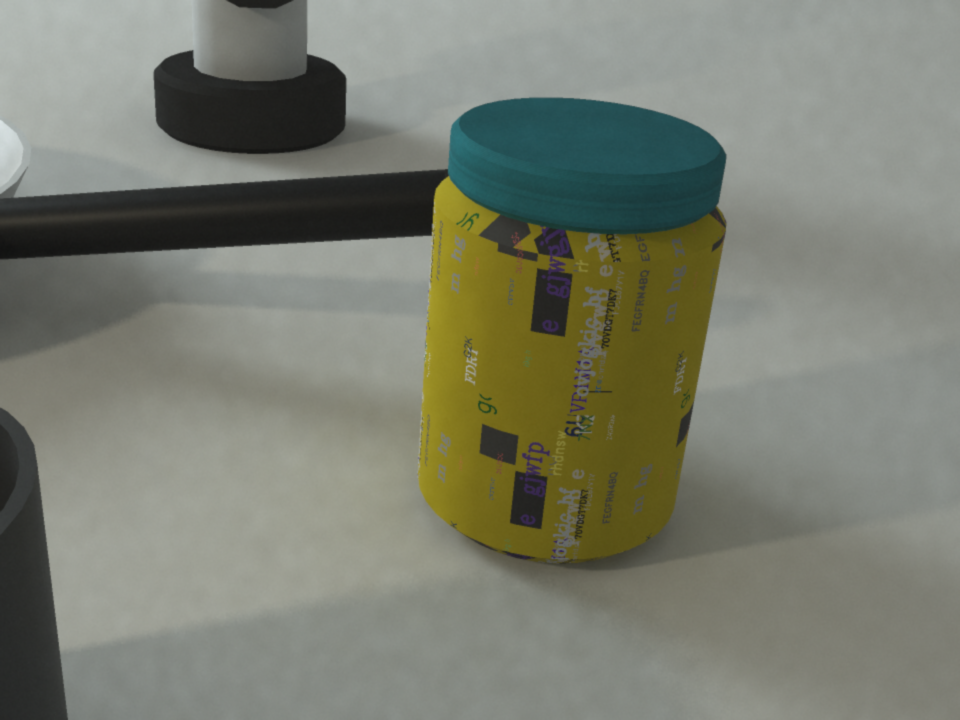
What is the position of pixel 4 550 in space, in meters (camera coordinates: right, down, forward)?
(-0.078, 0.031, 0.188)

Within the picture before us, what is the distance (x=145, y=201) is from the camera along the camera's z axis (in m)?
0.40

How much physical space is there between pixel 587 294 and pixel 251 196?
0.516 feet

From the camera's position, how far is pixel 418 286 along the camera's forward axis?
48.2cm

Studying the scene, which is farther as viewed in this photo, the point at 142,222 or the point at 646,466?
the point at 142,222

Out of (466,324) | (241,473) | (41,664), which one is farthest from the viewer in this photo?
(241,473)

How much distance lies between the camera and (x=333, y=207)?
38.2 cm

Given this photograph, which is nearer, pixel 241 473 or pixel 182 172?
pixel 241 473

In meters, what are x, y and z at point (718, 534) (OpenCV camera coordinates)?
(0.071, 0.052, 0.339)

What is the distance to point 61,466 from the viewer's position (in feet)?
1.13

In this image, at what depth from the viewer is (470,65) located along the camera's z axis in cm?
84.4

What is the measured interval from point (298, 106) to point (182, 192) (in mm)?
236

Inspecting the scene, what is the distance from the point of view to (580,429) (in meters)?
0.29

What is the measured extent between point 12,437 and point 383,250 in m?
0.31

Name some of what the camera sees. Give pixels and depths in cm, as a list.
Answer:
- jar (566, 323): 28.0 cm

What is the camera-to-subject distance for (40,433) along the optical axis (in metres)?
0.36

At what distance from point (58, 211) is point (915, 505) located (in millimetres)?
303

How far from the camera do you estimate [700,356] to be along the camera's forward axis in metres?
0.31
